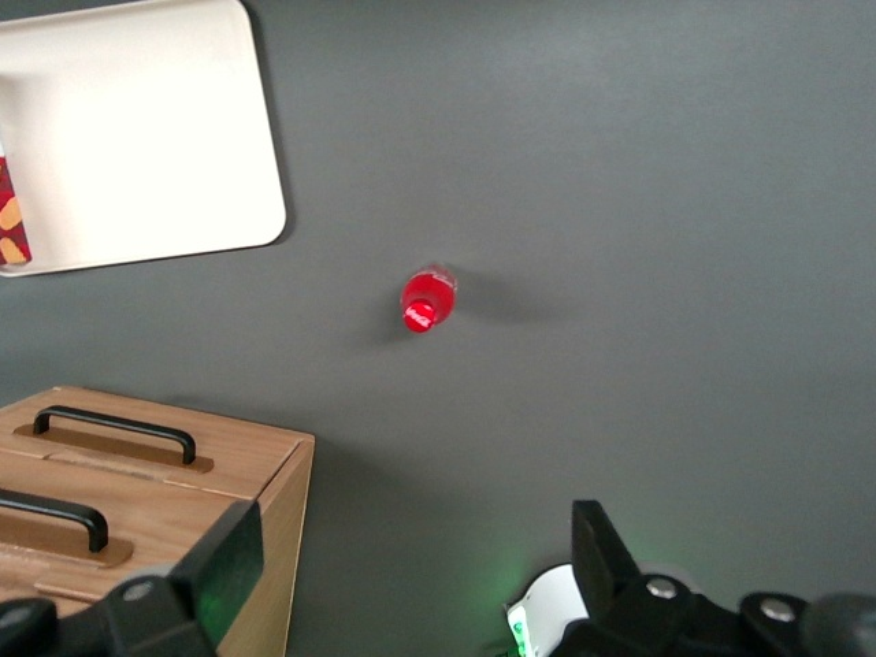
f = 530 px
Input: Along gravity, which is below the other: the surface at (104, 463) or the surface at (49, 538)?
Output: surface at (104, 463)
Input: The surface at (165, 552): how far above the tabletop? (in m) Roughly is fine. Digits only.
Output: 0.25
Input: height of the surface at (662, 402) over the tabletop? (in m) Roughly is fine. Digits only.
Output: 0.00
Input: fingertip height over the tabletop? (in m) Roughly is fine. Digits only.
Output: 0.47
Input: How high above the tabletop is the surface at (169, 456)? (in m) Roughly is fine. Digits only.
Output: 0.11
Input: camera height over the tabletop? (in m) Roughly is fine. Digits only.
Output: 0.60
